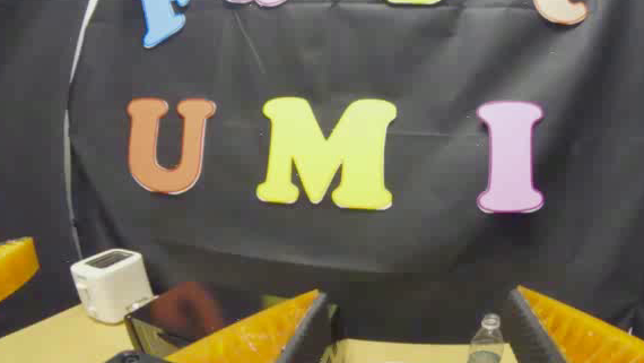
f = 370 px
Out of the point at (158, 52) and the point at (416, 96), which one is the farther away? point at (158, 52)
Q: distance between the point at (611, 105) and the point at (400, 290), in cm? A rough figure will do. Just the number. 76
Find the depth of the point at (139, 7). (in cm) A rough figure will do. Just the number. 92
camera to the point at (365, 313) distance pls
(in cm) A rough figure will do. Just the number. 90
